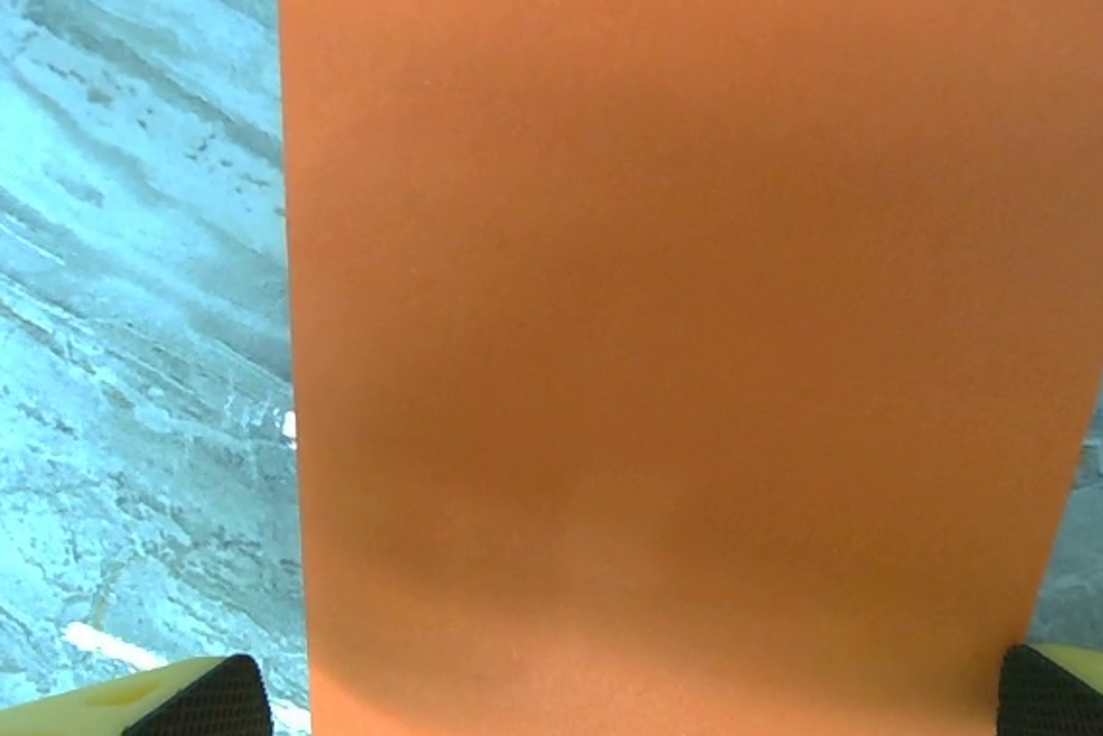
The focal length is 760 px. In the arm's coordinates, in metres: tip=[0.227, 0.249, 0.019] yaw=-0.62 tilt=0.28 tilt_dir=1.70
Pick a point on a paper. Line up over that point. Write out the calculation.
Paper: pixel (696, 383)
Where the gripper would land: (638, 658)
Offset right in the picture ≈ 0.008 m
Offset up in the picture ≈ 0.037 m
Picture right, in the arm's axes = (cos(yaw), sin(yaw)) = (cos(-0.62), sin(-0.62)) = (0.814, -0.581)
Picture up, in the arm's axes = (-sin(yaw), cos(yaw)) = (0.581, 0.814)
Move = offset right × picture right + offset up × picture up = 0.008 × (0.814, -0.581) + 0.037 × (0.581, 0.814) = (0.028, 0.025) m
Goal = tip + move = (0.227, 0.249) + (0.028, 0.025) = (0.255, 0.274) m
Distance to move = √(0.028² + 0.025²) = 0.038 m
Lined up to begin with (within 0.02 m)? 0.038 ≥ 0.02, so no
